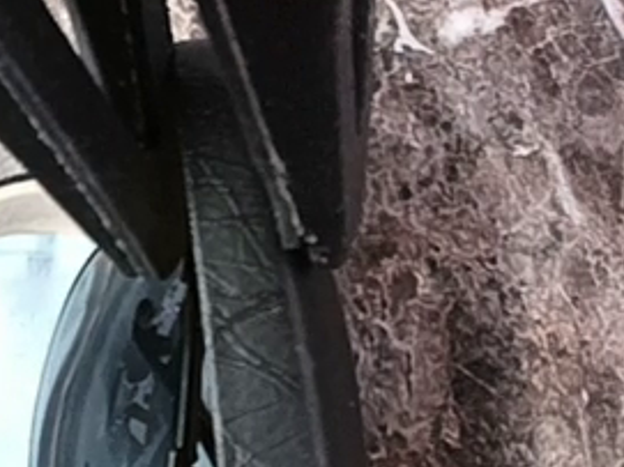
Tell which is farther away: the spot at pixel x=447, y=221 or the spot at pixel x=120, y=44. the spot at pixel x=447, y=221
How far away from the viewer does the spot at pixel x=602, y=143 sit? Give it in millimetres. about 162 millimeters
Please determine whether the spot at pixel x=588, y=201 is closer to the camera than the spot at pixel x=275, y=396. no
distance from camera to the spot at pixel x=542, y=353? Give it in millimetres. about 152 millimeters
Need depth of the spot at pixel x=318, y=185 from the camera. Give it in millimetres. about 79 millimeters
